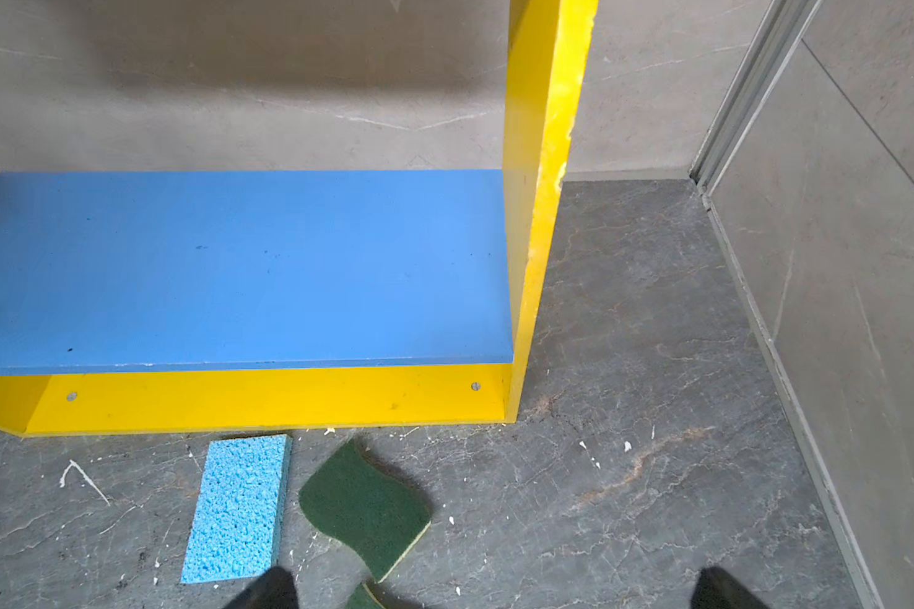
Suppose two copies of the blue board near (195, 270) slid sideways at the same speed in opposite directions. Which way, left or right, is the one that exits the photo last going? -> Right
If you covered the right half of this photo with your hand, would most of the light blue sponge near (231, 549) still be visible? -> Yes
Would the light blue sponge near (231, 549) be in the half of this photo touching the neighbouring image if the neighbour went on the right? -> No
